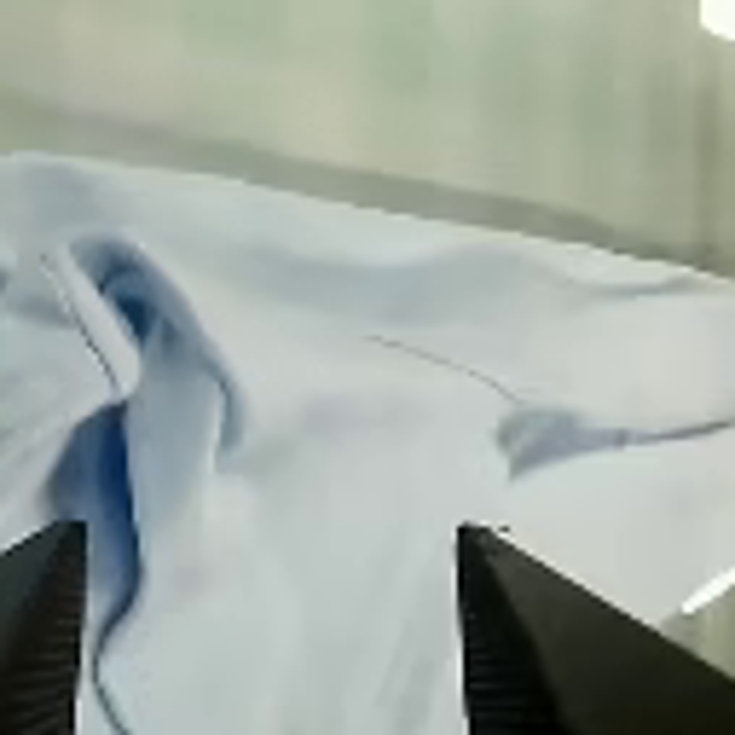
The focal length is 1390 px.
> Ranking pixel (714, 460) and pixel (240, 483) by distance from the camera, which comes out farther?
pixel (714, 460)
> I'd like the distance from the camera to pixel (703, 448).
~64.1 centimeters
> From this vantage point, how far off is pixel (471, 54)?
~42.8 centimeters
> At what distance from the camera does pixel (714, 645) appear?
~71.7 centimeters
